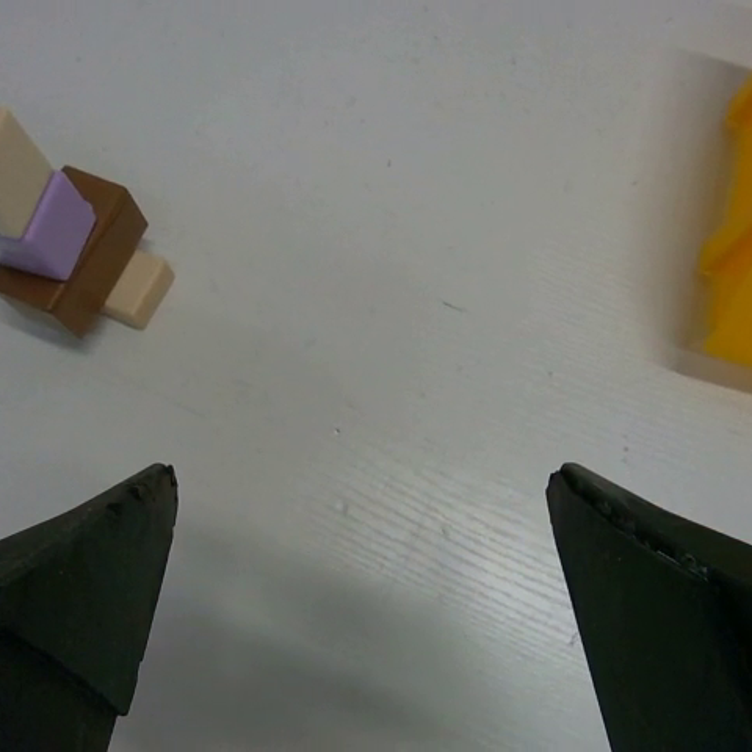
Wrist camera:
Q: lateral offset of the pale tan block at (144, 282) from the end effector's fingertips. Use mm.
Left by 93 mm.
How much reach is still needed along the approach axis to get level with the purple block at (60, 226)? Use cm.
10.3 cm.
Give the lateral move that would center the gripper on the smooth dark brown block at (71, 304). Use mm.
Left by 112 mm.
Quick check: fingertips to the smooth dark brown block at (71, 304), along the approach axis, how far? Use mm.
98 mm.
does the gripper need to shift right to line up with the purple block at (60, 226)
No.
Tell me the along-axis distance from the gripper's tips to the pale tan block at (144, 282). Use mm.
125 mm.
